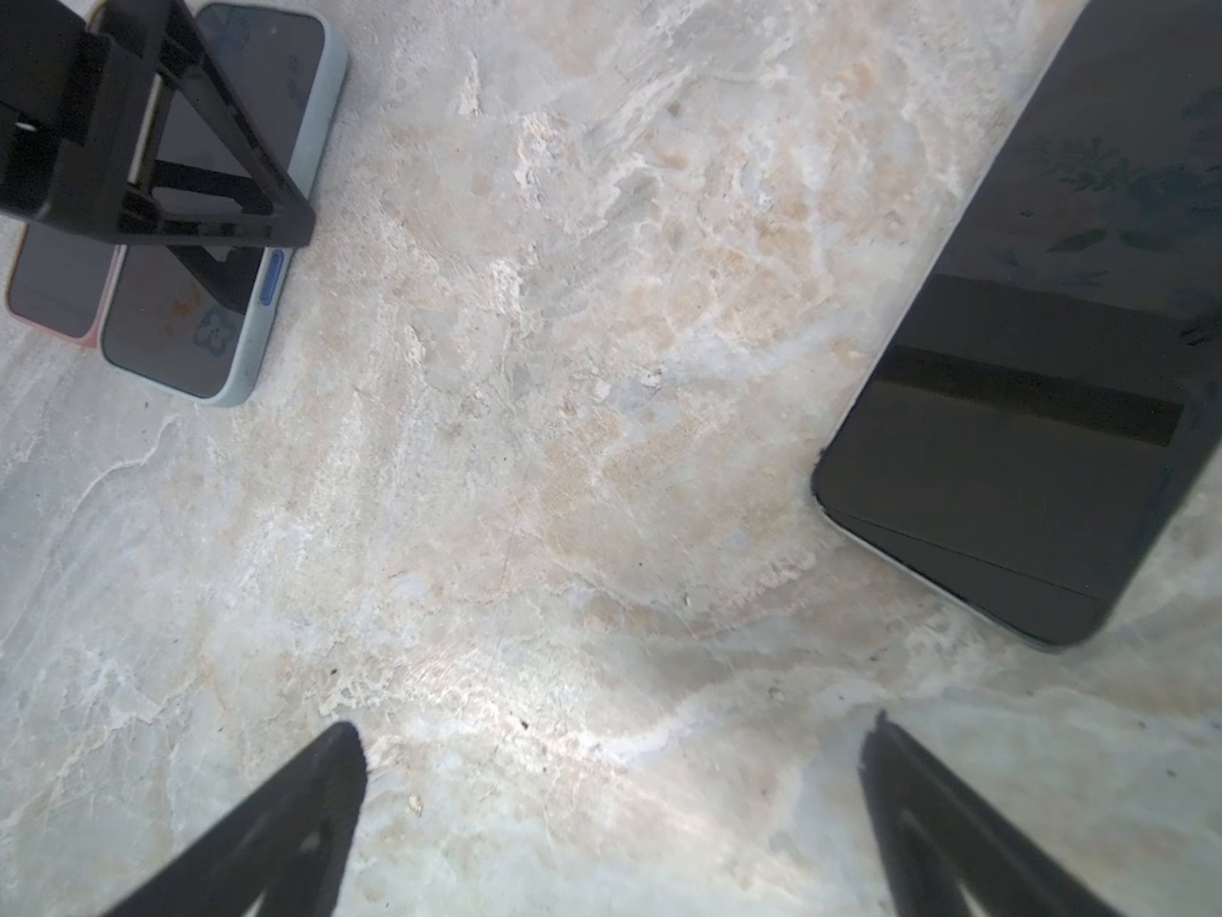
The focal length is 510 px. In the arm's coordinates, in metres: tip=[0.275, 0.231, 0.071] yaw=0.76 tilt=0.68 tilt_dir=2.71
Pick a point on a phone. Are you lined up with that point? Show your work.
Phone: pixel (1179, 189)
Where the gripper would land if it went straight down: (664, 676)
Offset right in the image ≈ 0.127 m
Offset up in the image ≈ 0.111 m
Image right, in the arm's axes = (cos(yaw), sin(yaw)) = (cos(0.76), sin(0.76)) = (0.725, 0.689)
Image up, in the arm's axes = (-sin(yaw), cos(yaw)) = (-0.689, 0.725)
Move = offset right · image right + offset up · image up = 0.127 · (0.725, 0.689) + 0.111 · (-0.689, 0.725) = (0.016, 0.168) m
Goal = tip + move = (0.275, 0.231) + (0.016, 0.168) = (0.291, 0.399) m
Distance to move = √(0.016² + 0.168²) = 0.169 m
Lined up (within 0.02 m)? 0.169 ≥ 0.02, so no
